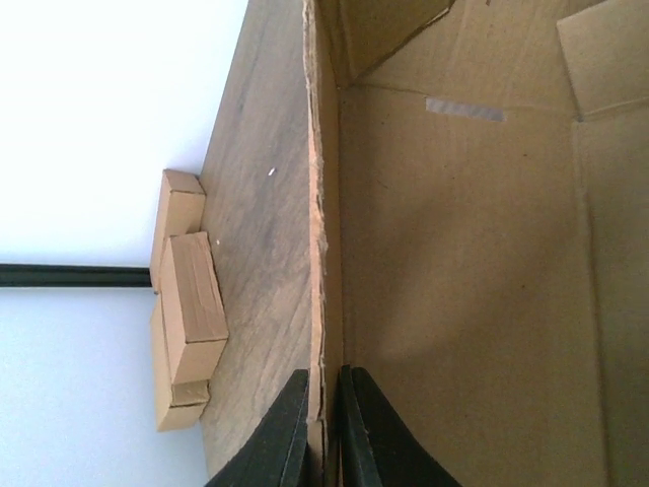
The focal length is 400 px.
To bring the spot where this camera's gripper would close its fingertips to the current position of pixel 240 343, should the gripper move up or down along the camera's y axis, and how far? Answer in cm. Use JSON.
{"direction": "down", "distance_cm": 7.4}

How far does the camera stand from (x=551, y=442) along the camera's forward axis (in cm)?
11.5

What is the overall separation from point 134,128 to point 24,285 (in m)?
0.35

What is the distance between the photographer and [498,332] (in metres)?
0.12

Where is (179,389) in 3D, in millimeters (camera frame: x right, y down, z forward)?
(-193, 184, 513)

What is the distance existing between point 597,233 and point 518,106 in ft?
0.15

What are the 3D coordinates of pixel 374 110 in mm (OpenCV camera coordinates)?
(14, -40, 117)

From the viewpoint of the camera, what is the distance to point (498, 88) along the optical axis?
12.2 cm

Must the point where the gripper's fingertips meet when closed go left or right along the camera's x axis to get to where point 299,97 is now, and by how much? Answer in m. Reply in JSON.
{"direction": "left", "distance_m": 0.027}

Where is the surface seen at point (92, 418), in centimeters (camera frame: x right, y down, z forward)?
(-34.2, 24.8, 56.9)

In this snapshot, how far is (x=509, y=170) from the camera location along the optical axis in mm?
124

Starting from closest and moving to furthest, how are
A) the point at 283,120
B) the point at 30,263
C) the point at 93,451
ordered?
1. the point at 283,120
2. the point at 93,451
3. the point at 30,263

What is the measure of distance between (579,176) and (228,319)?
1.399 ft

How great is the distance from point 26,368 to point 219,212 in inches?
14.90

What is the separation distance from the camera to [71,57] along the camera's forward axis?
0.49 meters

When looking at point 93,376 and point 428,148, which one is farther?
point 93,376

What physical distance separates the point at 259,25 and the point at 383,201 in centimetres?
43.0

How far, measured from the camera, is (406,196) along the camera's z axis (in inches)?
4.59

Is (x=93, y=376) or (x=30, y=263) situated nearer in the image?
(x=93, y=376)

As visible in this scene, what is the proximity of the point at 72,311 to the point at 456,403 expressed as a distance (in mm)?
742

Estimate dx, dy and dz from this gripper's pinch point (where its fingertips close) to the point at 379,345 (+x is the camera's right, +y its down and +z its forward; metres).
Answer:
(0.013, -0.008, 0.012)

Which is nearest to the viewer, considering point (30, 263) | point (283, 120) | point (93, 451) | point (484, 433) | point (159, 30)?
point (484, 433)

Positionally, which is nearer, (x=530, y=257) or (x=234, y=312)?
(x=530, y=257)

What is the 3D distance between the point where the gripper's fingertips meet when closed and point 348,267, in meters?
0.03

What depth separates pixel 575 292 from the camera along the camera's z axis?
12.4 cm

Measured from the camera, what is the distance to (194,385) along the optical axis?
524 mm

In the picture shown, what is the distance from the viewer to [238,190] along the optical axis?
480 millimetres
